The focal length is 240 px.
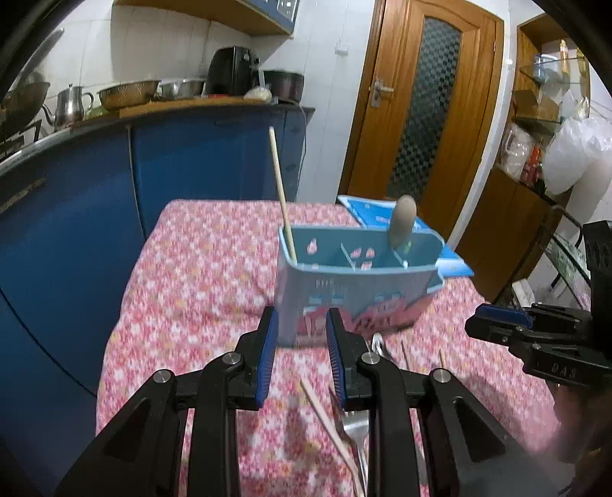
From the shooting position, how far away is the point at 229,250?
0.343 m

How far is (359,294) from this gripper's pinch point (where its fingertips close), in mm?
81

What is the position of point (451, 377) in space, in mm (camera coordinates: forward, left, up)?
(62, -51, -43)

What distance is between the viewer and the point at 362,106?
1.174 metres

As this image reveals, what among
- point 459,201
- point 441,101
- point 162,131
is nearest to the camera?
point 162,131

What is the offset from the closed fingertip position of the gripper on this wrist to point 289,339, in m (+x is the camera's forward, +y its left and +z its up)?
(0.099, 0.016, -0.051)

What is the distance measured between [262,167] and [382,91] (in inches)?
32.49

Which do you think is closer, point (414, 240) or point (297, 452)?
point (297, 452)

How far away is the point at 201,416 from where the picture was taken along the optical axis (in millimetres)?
49

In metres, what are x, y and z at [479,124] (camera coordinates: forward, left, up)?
(0.997, -1.097, 0.821)

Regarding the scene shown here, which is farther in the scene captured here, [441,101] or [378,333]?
[441,101]

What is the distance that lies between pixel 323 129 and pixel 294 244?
141.6 centimetres

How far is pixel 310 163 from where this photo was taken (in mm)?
1525

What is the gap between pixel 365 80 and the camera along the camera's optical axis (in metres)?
1.081

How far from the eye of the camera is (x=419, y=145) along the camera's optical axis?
1202 mm

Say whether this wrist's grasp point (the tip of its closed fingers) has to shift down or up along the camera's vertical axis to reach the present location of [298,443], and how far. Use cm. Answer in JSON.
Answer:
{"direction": "down", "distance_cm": 12.3}

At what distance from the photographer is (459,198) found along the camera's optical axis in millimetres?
1305

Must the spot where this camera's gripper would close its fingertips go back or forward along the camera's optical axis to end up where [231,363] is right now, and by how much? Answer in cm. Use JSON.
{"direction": "back", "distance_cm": 5.7}

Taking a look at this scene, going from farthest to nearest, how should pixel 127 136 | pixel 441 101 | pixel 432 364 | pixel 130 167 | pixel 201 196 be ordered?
pixel 441 101
pixel 201 196
pixel 130 167
pixel 127 136
pixel 432 364

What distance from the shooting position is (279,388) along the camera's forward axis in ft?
0.631

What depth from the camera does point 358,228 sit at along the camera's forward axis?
236mm

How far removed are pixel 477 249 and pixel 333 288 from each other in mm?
1362

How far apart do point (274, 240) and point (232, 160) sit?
539 mm

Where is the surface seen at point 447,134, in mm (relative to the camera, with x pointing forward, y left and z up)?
(1106, -873, 740)

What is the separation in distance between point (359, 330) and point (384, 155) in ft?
4.293

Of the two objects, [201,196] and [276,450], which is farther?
[201,196]

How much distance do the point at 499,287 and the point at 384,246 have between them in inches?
42.70
